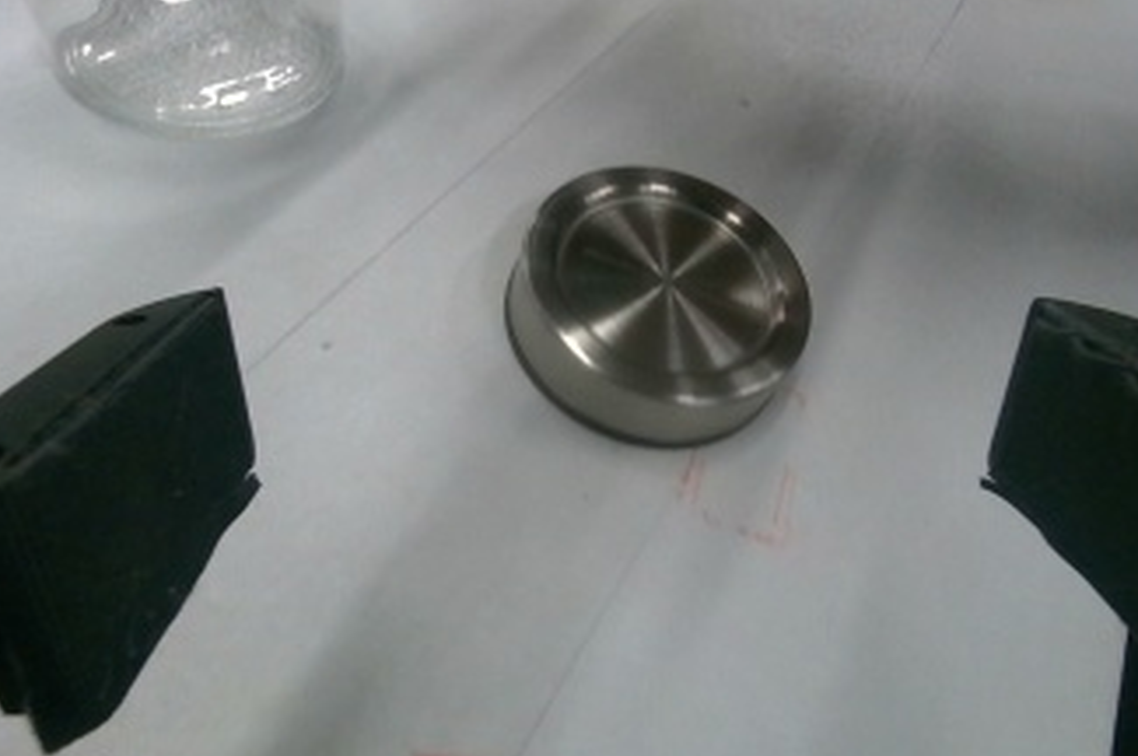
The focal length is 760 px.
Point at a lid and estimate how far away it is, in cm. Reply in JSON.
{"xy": [660, 299], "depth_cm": 17.9}
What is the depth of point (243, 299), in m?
0.175
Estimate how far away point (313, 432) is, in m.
0.161
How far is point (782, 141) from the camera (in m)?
0.247
